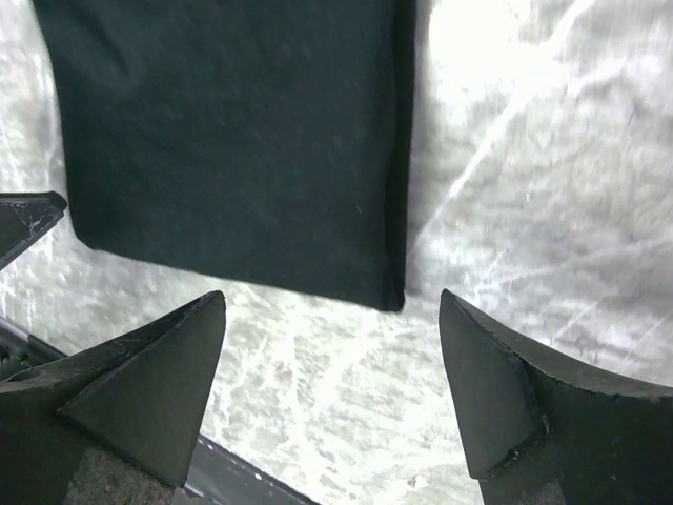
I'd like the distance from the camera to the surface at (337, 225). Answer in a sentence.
It's roughly 7.6 inches from the lens.
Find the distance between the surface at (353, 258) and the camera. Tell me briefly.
Depth: 7.7 inches.
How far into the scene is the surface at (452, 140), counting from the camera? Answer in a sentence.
It's 6.9 inches away.
